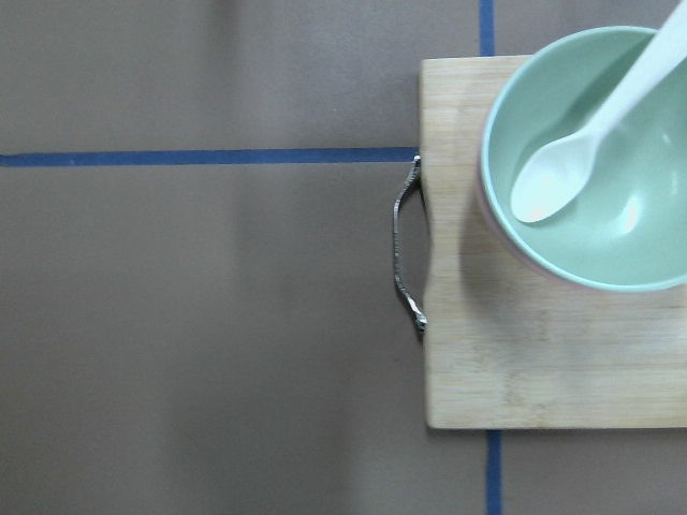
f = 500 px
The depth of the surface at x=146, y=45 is 35.4 cm.
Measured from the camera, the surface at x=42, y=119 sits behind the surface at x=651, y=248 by 8.2 cm.
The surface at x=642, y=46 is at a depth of 25.9 cm.
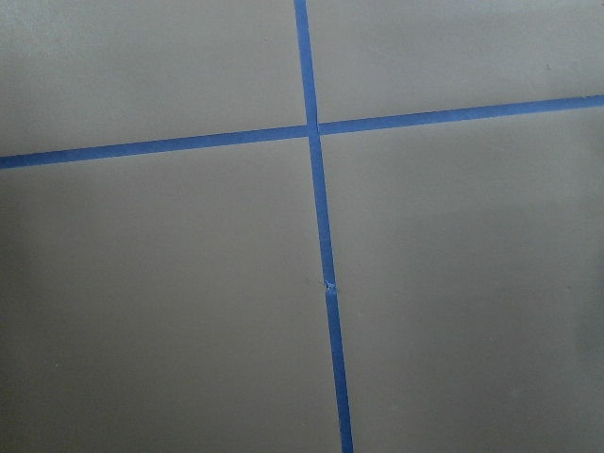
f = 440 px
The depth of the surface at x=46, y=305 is 37.1 cm.
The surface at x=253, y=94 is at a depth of 36.9 cm.
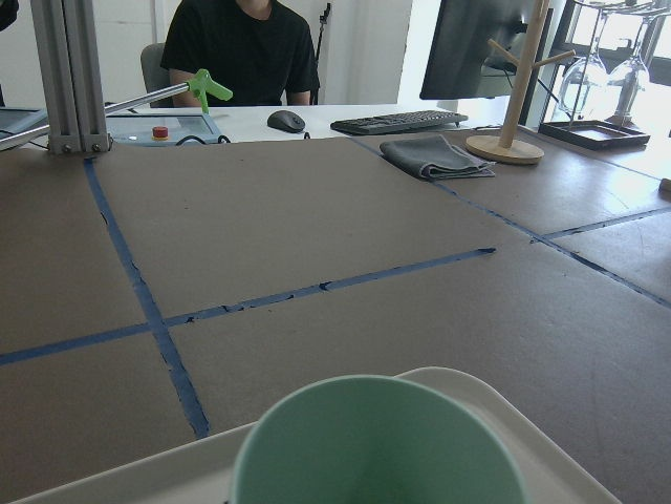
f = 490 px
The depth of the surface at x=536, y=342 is 35.3 cm.
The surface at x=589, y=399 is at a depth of 30.5 cm.
